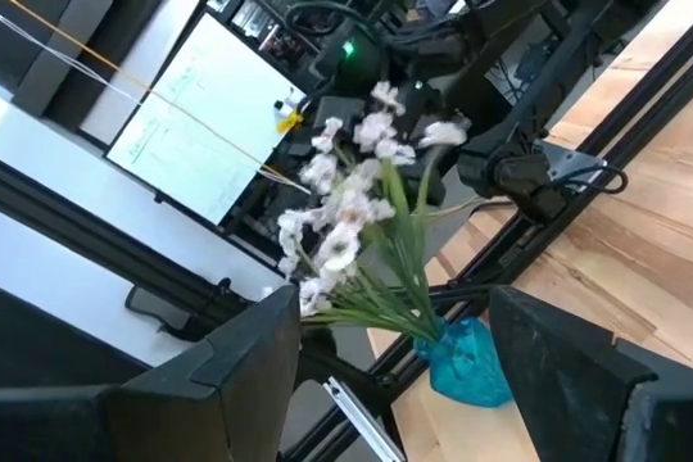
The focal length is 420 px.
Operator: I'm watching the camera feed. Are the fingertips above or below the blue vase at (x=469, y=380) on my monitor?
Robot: above
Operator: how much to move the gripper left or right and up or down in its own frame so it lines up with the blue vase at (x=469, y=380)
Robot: right by 9.5 centimeters, down by 23.5 centimeters
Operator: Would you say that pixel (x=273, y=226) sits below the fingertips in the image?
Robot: no
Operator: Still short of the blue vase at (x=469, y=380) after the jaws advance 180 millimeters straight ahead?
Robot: yes
